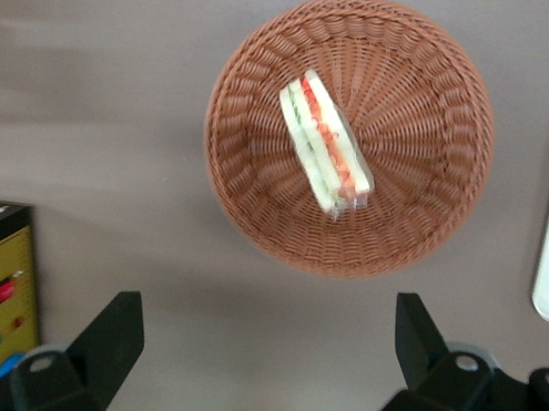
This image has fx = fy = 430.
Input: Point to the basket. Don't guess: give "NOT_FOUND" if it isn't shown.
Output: column 434, row 111
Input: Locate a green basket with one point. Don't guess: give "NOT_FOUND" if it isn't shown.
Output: NOT_FOUND
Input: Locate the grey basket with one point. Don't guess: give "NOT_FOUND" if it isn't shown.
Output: NOT_FOUND
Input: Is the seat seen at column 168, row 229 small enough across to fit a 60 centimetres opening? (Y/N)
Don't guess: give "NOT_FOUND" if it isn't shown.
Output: NOT_FOUND
